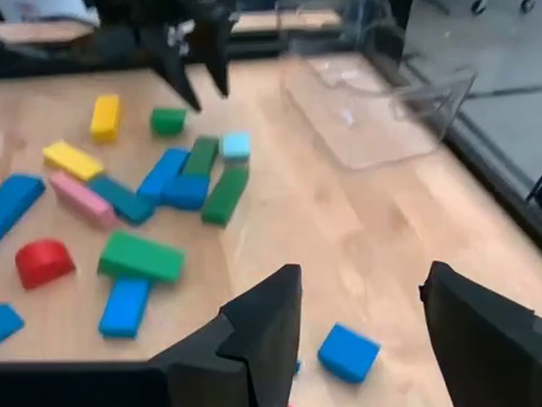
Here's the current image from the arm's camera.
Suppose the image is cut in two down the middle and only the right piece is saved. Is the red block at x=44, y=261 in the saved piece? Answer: no
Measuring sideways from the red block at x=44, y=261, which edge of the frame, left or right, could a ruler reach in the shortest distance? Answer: left
